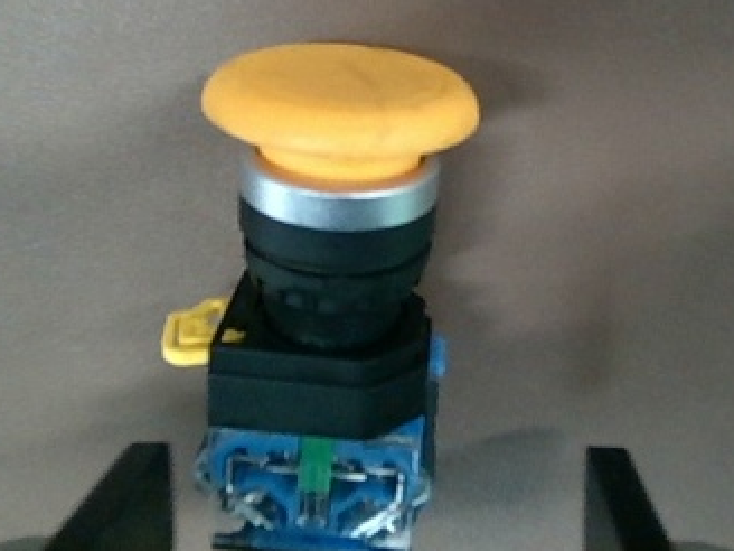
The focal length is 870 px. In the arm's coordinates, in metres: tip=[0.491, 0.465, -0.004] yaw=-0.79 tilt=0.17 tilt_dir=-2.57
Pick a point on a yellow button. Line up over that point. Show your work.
Yellow button: pixel (350, 115)
Where the gripper would land: (384, 480)
Gap right in the picture ≈ 0.000 m
Gap up in the picture ≈ 0.078 m
Picture right, in the arm's axes = (cos(yaw), sin(yaw)) = (cos(-0.79), sin(-0.79)) = (0.704, -0.710)
Picture up, in the arm's axes = (-sin(yaw), cos(yaw)) = (0.710, 0.704)
Move = gap right * picture right + gap up * picture up = 0.000 * (0.704, -0.710) + 0.078 * (0.710, 0.704) = (0.055, 0.055) m
Target = tip + move = (0.491, 0.465) + (0.055, 0.055) = (0.546, 0.520) m
Distance to move = sqrt(0.055^2 + 0.055^2) = 0.078 m
Lined up before the move (within 0.02 m)? 0.078 >= 0.02, so no
